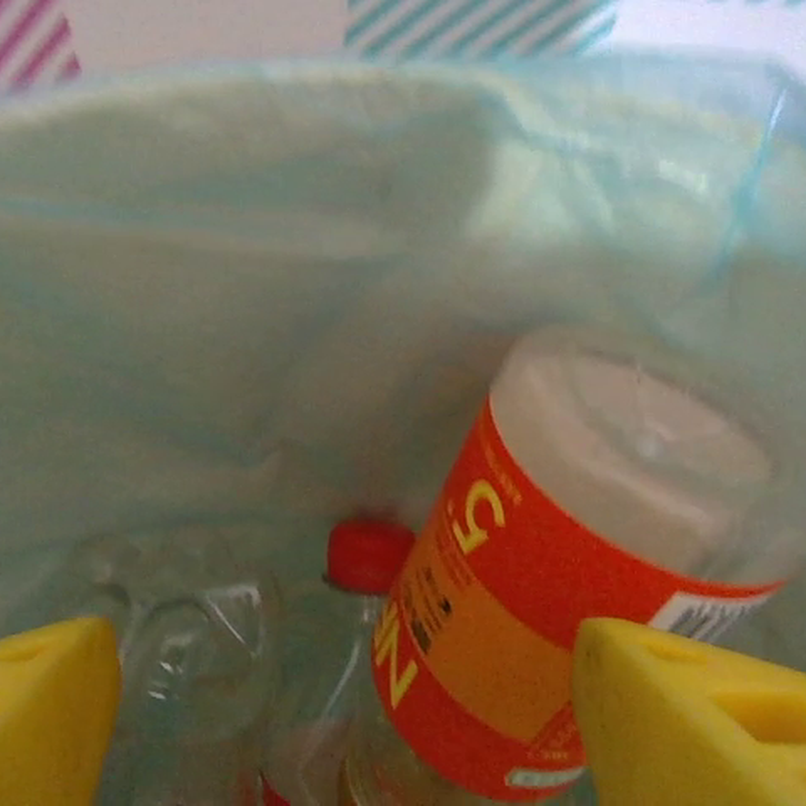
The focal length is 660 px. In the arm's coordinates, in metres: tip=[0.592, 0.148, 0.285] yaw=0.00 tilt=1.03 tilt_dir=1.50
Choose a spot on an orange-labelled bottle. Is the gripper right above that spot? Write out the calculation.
Orange-labelled bottle: pixel (556, 580)
Going straight down, the gripper lands at: (301, 744)
Error right in the image ≈ 0.035 m
Error up in the image ≈ 0.013 m
Image right, in the arm's axes = (cos(yaw), sin(yaw)) = (cos(0.00), sin(0.00)) = (1.000, 0.000)
Image up, in the arm's axes = (-sin(yaw), cos(yaw)) = (0.000, 1.000)
Move = error right × image right + error up × image up = 0.035 × (1.000, 0.000) + 0.013 × (0.000, 1.000) = (0.035, 0.013) m
New position = tip + move = (0.592, 0.148) + (0.035, 0.013) = (0.627, 0.161) m
Length of the move = √(0.035² + 0.013²) = 0.037 m
Lined up (within 0.02 m)? 0.037 ≥ 0.02, so no
